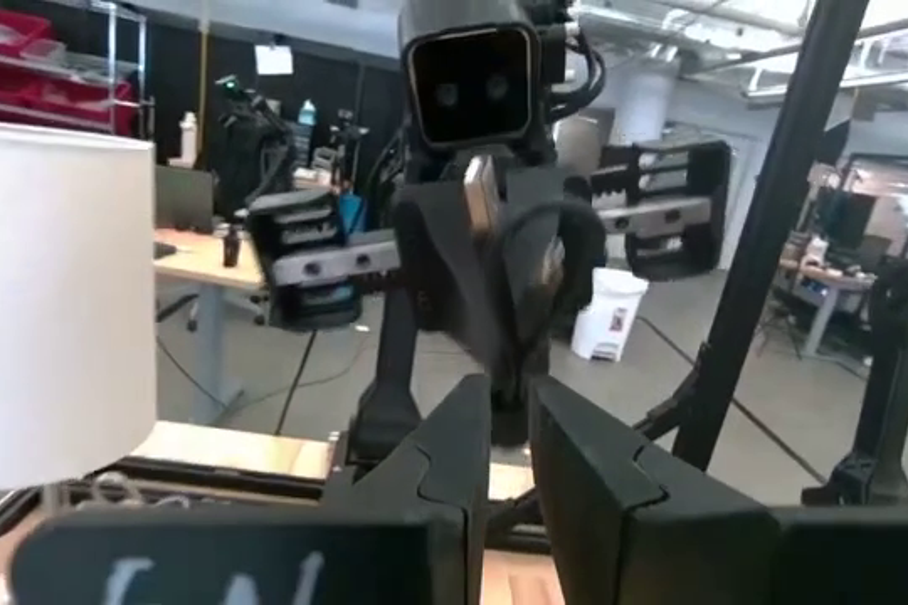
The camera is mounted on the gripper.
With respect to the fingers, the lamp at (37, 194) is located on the left.
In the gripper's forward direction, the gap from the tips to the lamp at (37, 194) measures 24.6 cm.
